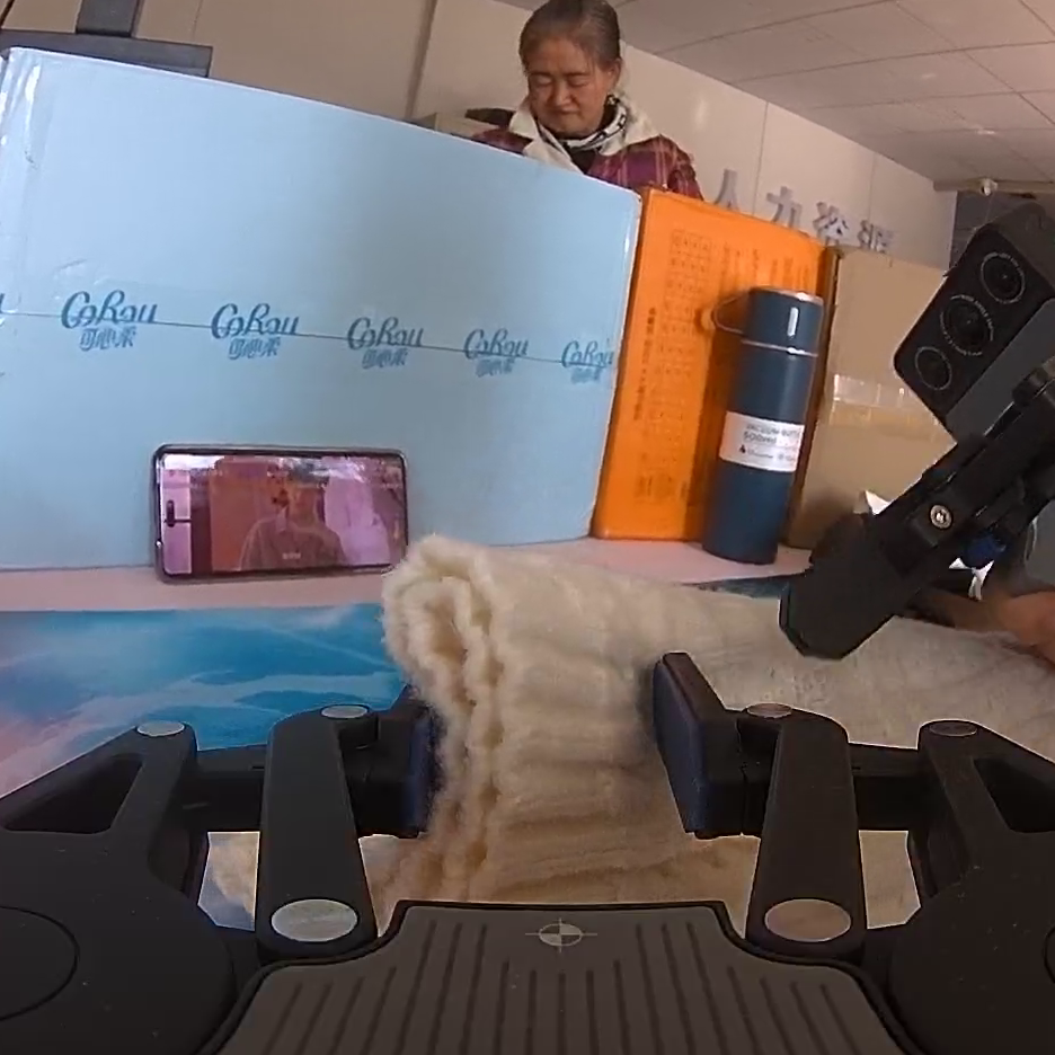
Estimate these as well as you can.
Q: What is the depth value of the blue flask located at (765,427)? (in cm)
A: roughly 65.9 centimeters
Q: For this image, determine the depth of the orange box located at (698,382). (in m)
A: roughly 0.697 meters
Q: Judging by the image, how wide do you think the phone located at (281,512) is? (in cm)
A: roughly 7.3 centimeters
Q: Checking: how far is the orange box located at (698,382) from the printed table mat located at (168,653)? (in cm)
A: roughly 48.6 centimeters
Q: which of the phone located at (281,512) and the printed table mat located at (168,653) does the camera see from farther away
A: the phone
